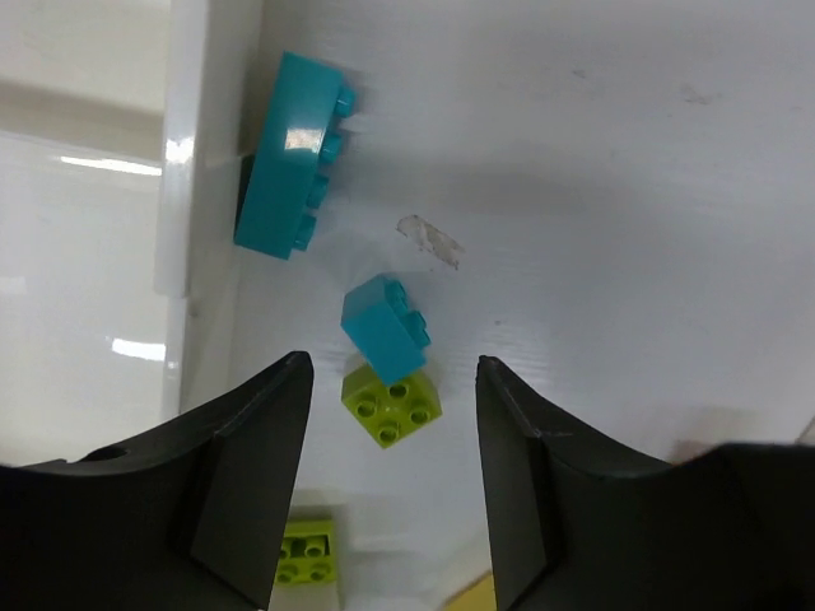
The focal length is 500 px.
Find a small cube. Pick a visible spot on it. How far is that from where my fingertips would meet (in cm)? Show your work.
Where the fingertips would meet: pixel (387, 366), depth ≈ 14.9 cm
Small cube: pixel (391, 413), depth ≈ 21.1 cm
Ahead = object depth - fingertip depth = 21.1 - 14.9 = 6.2 cm
Right of the fingertips ≈ -0.1 cm
Down from the fingertips ≈ 2.7 cm
Total distance = √(ahead² + right² + down²) = √(6.2² + (-0.1)² + 2.7²) = 6.8 cm
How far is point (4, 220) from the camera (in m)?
0.191
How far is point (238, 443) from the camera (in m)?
0.090
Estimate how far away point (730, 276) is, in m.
0.220
